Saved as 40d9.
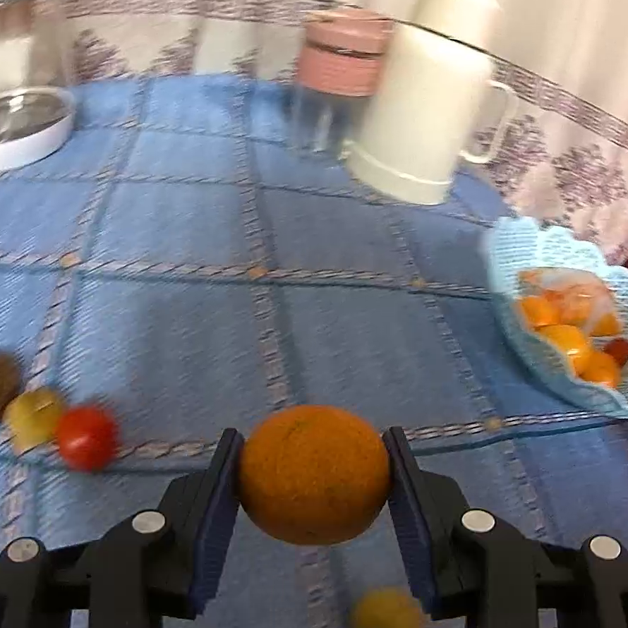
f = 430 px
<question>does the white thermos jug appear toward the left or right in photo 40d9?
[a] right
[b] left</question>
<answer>[a] right</answer>
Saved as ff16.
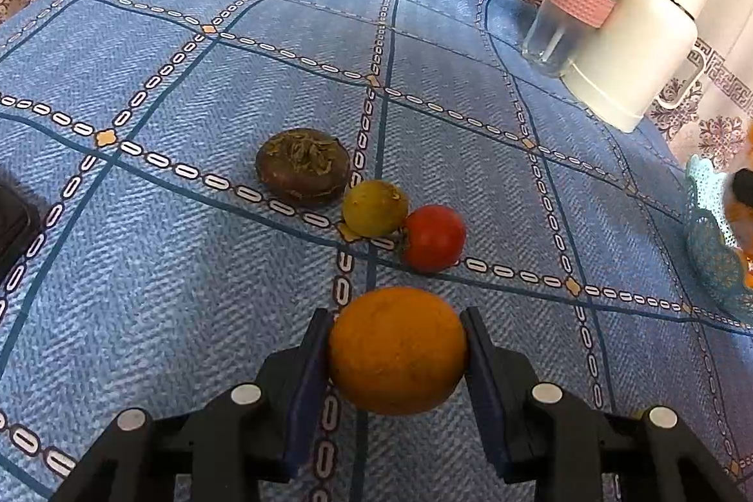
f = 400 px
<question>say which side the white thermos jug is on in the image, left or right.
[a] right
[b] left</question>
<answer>[a] right</answer>
